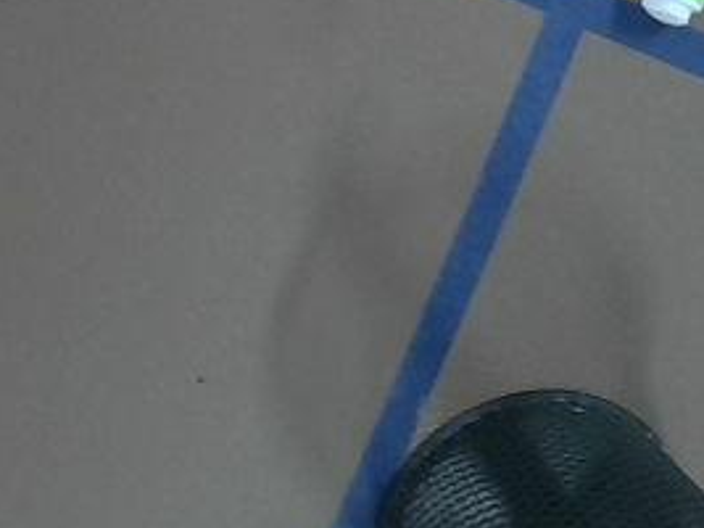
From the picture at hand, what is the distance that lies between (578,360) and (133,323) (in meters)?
0.108

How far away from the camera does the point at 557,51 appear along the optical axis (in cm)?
28.2

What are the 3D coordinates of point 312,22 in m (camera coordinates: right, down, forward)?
(-0.009, -0.054, 0.272)

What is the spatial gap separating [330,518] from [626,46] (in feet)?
0.442

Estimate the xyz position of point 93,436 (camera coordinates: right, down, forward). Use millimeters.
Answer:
(-60, 40, 288)

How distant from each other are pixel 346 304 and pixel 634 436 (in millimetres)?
75

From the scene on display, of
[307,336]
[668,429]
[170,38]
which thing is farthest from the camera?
[668,429]

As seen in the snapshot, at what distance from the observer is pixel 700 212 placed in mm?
298

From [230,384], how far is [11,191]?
6.6cm

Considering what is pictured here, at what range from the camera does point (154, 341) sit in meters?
0.285

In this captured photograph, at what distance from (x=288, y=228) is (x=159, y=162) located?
0.033 meters

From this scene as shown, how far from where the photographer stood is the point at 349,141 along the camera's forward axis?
280 mm

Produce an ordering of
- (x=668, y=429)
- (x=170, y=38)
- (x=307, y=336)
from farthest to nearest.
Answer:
(x=668, y=429) → (x=307, y=336) → (x=170, y=38)

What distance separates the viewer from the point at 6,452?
0.938 ft

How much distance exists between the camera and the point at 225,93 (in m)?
0.273

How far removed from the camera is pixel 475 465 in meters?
0.284

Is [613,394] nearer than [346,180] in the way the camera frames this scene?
No

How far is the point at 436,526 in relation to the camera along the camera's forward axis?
27.9 cm

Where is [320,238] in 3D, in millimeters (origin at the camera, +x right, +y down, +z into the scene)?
(-7, -6, 285)

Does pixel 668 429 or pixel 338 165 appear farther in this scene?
pixel 668 429

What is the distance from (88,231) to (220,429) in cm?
5.6

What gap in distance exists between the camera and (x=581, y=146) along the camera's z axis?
0.289m
